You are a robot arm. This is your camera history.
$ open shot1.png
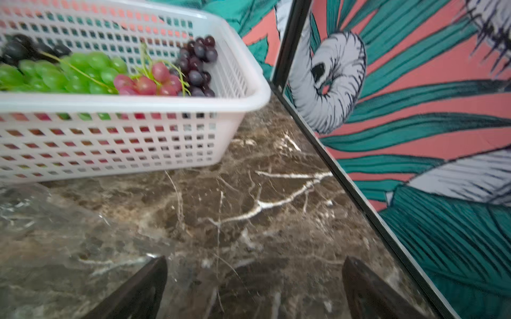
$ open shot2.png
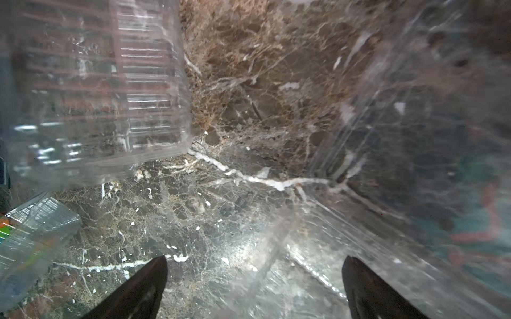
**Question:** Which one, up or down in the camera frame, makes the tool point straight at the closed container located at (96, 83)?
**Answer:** up

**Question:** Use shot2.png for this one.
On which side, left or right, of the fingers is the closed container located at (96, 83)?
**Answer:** left

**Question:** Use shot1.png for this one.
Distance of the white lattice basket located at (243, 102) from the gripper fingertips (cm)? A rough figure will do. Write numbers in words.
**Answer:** eleven centimetres

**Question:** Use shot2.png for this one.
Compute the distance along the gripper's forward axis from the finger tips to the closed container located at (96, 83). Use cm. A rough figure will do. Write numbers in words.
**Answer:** nineteen centimetres

